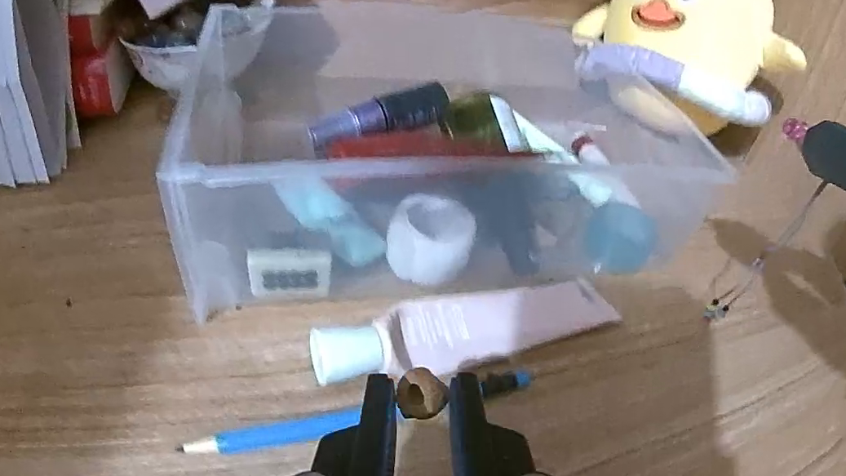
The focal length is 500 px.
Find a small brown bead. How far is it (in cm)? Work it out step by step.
Pixel: (423, 397)
Endpoints: (401, 377), (437, 414)
Apparent size = sqrt((437 - 401)^2 + (414 - 377)^2) = 52 px
True size ≈ 1.3 cm
Distance = focal length * true size / apparent size = 500 * 1.3 / 52 = 12.5 cm
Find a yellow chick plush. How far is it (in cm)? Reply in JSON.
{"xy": [690, 13], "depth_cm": 30.6}
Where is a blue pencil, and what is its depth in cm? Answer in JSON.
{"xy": [300, 429], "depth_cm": 16.9}
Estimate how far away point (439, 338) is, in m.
0.200
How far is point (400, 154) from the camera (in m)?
0.217
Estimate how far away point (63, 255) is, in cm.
20.3
